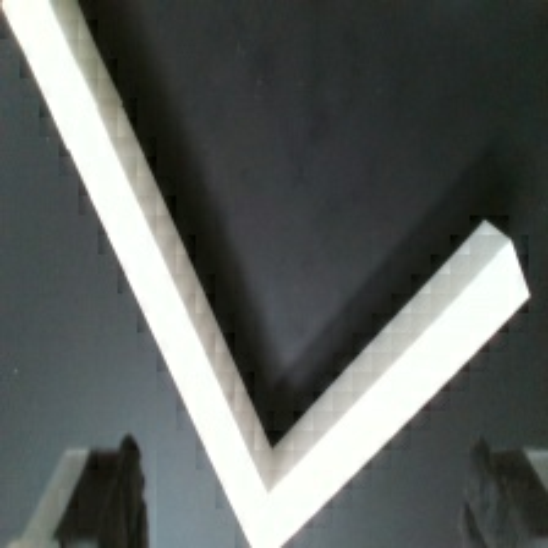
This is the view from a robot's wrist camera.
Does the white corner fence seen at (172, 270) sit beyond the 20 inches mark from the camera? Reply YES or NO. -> NO
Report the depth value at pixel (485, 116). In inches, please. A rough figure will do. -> 8 inches
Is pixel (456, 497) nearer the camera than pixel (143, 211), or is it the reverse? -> pixel (143, 211)
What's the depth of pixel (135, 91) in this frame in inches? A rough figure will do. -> 9 inches
